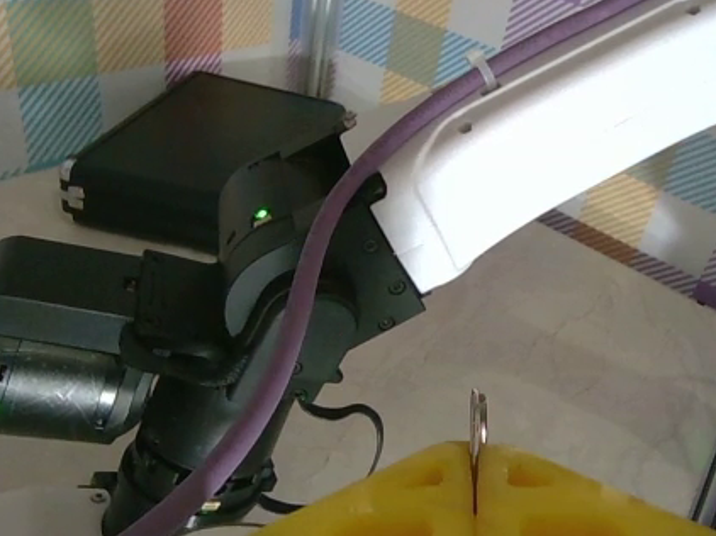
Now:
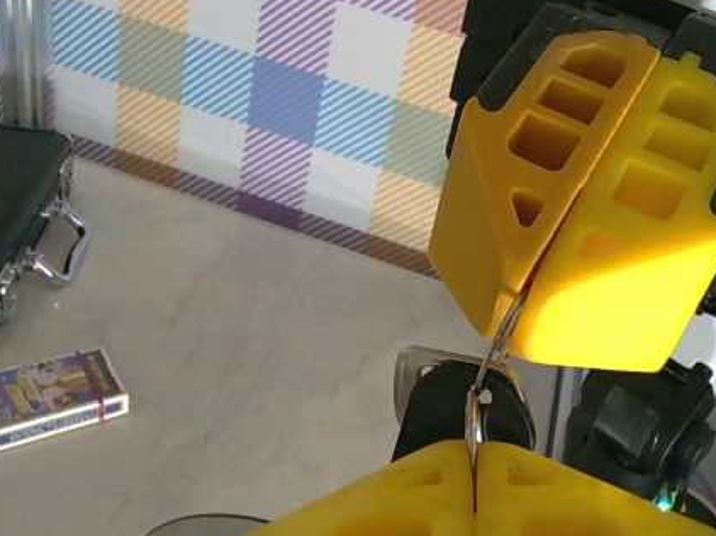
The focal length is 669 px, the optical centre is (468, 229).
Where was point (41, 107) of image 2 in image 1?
[324, 84]
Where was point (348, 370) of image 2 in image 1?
[547, 331]
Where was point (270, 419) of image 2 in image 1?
[477, 356]
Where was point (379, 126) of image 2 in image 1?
hidden
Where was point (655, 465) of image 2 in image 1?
out of view
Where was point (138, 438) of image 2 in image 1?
[376, 347]
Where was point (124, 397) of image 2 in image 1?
hidden
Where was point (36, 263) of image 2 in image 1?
hidden
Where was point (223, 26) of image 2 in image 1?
[477, 24]
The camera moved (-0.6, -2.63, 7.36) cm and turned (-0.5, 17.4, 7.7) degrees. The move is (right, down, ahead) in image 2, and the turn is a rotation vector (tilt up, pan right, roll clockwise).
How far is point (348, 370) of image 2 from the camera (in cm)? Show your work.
Match in image 1: (547, 331)
Lens distortion: small
Without the rotation = (547, 331) rotated by (0.5, -17.4, -7.7) degrees = (355, 328)
Shift in y = 328 - 370 = -42 px
Pixels from centre = 328 - 229 = 99 px
Depth = (focal length * move down - pixels from centre * move ahead) / shift = (669 * (-2.63) - 99 * 7.36) / (-42) = (-1759.47 - 728.64) / (-42) = -2488.11 / (-42) = 59.2 cm
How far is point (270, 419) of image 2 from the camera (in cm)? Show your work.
Match in image 1: (477, 356)
Lens distortion: small
Without the rotation = (477, 356) rotated by (0.5, -17.4, -7.7) degrees = (287, 366)
Shift in y = 366 - 419 = -53 px
Pixels from centre = 366 - 229 = 137 px
Depth = (focal length * move down - pixels from centre * move ahead) / shift = (669 * (-2.63) - 137 * 7.36) / (-53) = (-1759.47 - 1008.32) / (-53) = -2767.79 / (-53) = 52.2 cm
